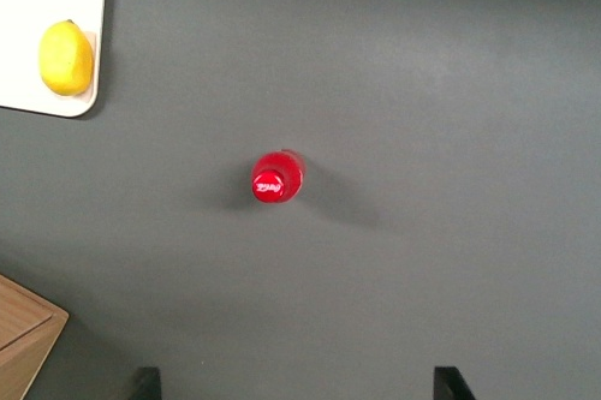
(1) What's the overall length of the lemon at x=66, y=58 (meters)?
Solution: 0.081 meters.
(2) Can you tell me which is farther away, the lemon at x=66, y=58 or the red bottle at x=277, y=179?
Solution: The lemon.
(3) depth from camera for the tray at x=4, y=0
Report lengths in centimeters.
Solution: 53.7 centimeters.
